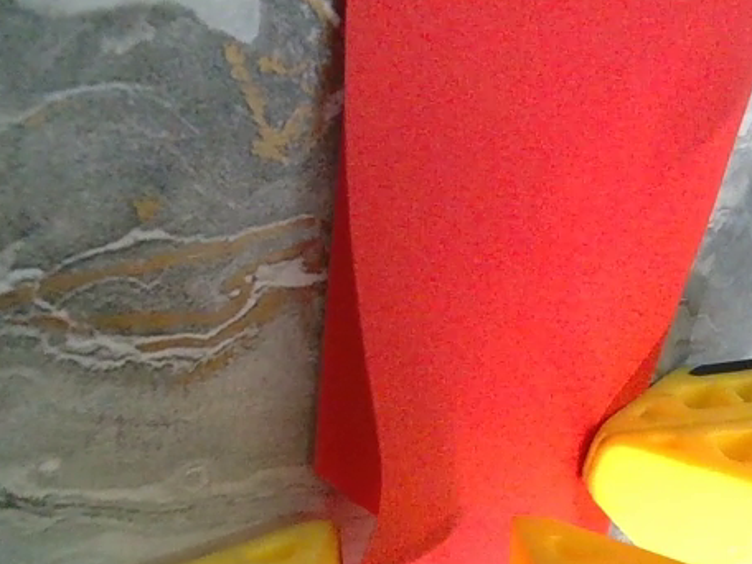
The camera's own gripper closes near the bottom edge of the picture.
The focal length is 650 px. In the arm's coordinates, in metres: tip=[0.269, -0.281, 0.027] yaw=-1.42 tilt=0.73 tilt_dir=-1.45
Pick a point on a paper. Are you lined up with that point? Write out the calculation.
Paper: pixel (553, 162)
Spot straight below the gripper: (365, 504)
Error right in the image ≈ 0.036 m
Error up in the image ≈ 0.048 m
Image right, in the arm's axes = (cos(yaw), sin(yaw)) = (cos(-1.42), sin(-1.42)) = (0.150, -0.989)
Image up, in the arm's axes = (-sin(yaw), cos(yaw)) = (0.989, 0.150)
Move = error right * image right + error up * image up = 0.036 * (0.150, -0.989) + 0.048 * (0.989, 0.150) = (0.053, -0.028) m
Goal = tip + move = (0.269, -0.281) + (0.053, -0.028) = (0.322, -0.309) m
Length of the move = sqrt(0.053^2 + (-0.028)^2) = 0.060 m
Lined up (within 0.02 m)? 0.060 >= 0.02, so no
